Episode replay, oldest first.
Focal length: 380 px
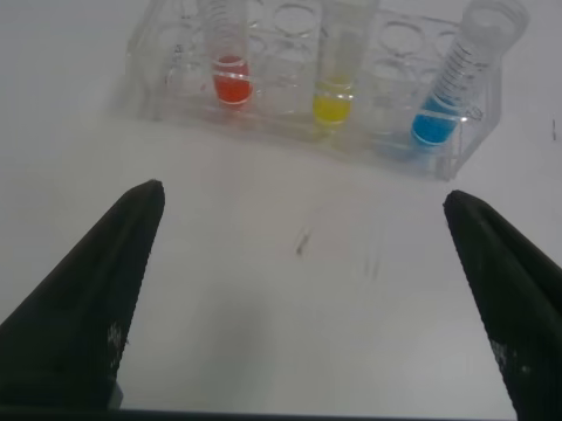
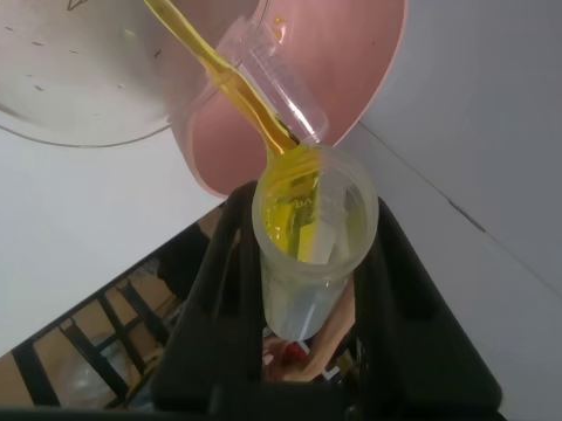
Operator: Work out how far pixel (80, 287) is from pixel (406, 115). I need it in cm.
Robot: 33.3 cm
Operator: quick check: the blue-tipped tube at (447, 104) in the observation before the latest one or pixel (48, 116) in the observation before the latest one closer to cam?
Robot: The blue-tipped tube at (447, 104) in the observation before the latest one
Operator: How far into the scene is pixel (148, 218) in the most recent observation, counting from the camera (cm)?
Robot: 31.6 cm
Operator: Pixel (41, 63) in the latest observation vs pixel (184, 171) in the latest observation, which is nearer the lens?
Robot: Pixel (41, 63) in the latest observation
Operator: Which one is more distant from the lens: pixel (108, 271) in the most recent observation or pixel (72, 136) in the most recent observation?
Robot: Pixel (108, 271) in the most recent observation
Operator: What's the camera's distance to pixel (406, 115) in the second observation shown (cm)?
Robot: 36.2 cm
